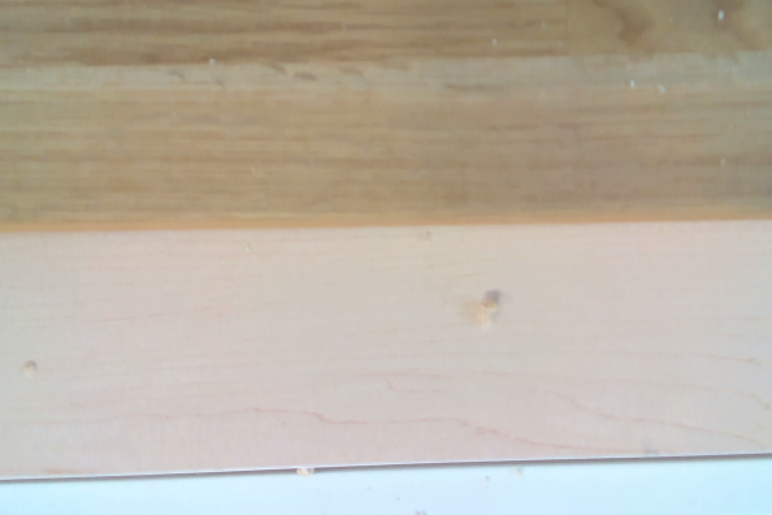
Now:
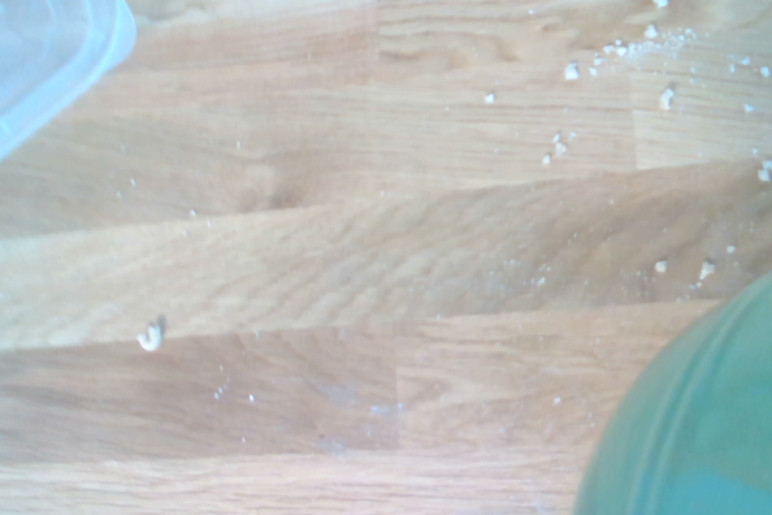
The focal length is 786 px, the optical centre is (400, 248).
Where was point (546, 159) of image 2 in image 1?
out of view
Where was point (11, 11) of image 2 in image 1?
out of view
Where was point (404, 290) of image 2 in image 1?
out of view
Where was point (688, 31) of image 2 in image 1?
out of view
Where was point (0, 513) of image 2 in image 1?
out of view
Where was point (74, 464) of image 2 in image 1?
out of view
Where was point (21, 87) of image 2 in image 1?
out of view
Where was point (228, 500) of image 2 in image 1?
out of view
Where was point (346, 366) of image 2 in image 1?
out of view
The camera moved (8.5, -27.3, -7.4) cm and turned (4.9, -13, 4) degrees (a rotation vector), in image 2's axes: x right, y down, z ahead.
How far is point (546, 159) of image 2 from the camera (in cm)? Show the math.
In image 1: out of view, so can't triangulate
Depth by eye ≈ 30.3 cm
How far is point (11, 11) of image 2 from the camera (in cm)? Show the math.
In image 1: out of view, so can't triangulate
Depth by eye ≈ 36.6 cm
